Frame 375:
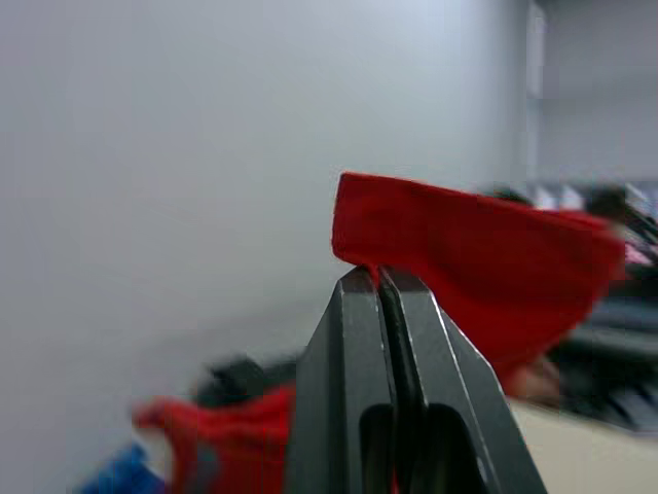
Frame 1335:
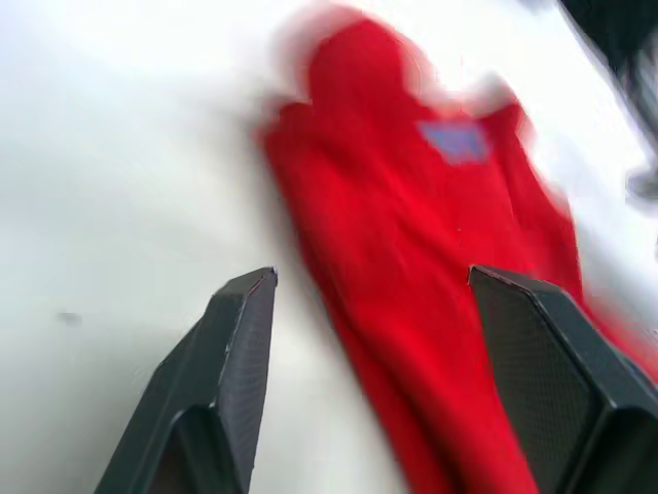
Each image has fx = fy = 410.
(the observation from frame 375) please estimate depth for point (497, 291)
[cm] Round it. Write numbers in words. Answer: Eleven centimetres.
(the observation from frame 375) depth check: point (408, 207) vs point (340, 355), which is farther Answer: Point (408, 207).
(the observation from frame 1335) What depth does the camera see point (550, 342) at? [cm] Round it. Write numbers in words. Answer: Seven centimetres.
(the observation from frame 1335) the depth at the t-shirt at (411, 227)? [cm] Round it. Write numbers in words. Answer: Fifteen centimetres.
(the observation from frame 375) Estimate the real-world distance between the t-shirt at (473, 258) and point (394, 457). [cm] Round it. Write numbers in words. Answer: Six centimetres.
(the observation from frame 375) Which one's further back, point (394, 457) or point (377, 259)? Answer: Point (377, 259).
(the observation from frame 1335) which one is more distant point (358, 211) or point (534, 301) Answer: Point (358, 211).
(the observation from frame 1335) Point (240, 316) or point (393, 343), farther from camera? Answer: Point (393, 343).
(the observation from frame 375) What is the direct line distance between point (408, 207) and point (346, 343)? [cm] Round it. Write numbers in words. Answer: Six centimetres.
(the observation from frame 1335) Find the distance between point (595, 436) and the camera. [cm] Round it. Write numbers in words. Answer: Six centimetres.
